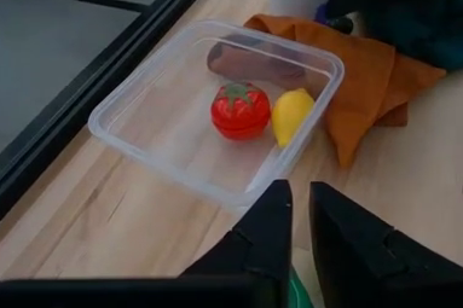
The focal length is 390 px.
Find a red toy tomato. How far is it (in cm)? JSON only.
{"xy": [242, 104], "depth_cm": 34.2}
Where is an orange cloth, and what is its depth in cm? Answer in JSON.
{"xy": [387, 77], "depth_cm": 35.3}
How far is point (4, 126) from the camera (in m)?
1.757
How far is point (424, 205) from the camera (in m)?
0.320
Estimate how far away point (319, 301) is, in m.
0.278
